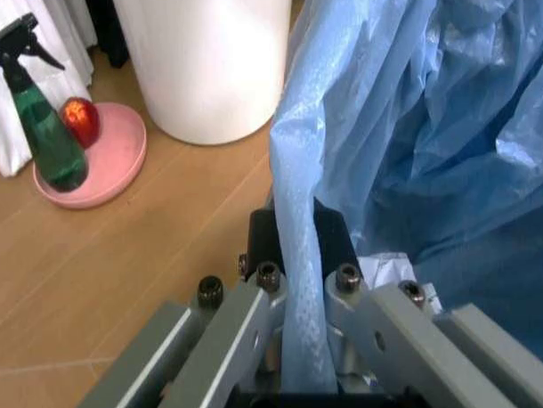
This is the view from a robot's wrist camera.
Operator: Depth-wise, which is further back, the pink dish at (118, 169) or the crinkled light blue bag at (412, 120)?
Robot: Comparing how far the pink dish at (118, 169) and the crinkled light blue bag at (412, 120) are from the camera, the farther is the pink dish.
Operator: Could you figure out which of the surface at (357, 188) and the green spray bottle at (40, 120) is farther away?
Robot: Of the pair the surface at (357, 188) and the green spray bottle at (40, 120), the one farther out is the green spray bottle at (40, 120).
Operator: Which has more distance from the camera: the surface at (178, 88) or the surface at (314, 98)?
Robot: Of the surface at (314, 98) and the surface at (178, 88), the one farther from the camera is the surface at (178, 88).
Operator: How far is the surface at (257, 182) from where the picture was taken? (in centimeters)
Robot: Relative to the camera, the surface at (257, 182) sits at a depth of 59.3 cm.
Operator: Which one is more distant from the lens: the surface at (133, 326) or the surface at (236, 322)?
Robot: Depth comparison of the surface at (133, 326) and the surface at (236, 322): the farther is the surface at (133, 326).
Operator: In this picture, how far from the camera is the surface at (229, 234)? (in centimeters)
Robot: The distance from the camera to the surface at (229, 234) is 53.2 cm.
